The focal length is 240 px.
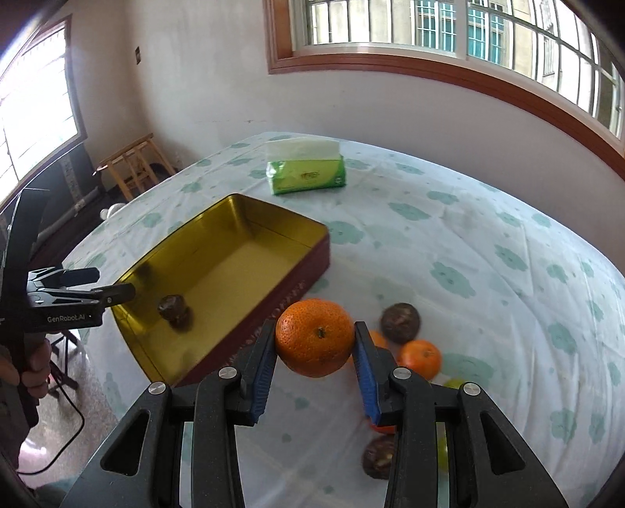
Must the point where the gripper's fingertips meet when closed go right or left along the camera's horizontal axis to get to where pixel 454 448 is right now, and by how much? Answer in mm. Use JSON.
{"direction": "right", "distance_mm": 45}

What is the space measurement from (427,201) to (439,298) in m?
0.214

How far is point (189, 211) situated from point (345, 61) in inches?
29.09

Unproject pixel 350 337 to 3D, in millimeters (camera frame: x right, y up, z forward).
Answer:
(17, -32, 103)

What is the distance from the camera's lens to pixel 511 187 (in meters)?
0.549

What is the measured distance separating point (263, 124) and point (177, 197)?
799mm

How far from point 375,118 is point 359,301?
29.29 inches

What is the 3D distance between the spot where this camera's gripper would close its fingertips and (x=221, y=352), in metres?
0.097

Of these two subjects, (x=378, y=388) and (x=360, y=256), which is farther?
(x=360, y=256)

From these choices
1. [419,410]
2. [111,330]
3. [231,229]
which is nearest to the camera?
[419,410]

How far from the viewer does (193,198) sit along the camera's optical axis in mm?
440

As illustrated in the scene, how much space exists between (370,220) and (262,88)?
3.240 feet

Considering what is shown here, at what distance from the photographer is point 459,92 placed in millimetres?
487

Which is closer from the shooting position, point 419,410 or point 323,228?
point 419,410

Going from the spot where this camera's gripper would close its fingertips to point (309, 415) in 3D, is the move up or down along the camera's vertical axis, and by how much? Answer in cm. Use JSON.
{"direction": "down", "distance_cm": 9.1}

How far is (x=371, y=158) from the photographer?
51.8cm

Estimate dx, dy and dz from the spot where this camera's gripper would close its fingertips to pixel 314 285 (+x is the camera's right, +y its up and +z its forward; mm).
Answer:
(0, 12, 144)

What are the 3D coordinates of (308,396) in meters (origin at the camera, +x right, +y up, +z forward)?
(-0.004, -0.114, 0.187)

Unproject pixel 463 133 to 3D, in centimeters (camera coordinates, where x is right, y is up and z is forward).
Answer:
(47.2, 40.9, 56.4)

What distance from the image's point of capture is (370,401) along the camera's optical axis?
74 millimetres

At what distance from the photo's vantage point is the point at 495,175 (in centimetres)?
56.9

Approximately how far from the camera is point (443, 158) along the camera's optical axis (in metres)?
0.656

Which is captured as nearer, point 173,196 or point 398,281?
point 398,281

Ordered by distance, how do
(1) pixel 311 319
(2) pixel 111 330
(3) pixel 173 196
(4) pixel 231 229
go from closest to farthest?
(1) pixel 311 319
(2) pixel 111 330
(4) pixel 231 229
(3) pixel 173 196

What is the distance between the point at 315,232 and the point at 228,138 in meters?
1.308

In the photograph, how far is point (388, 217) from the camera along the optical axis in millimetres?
356

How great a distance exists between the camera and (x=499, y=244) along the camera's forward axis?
0.305 metres
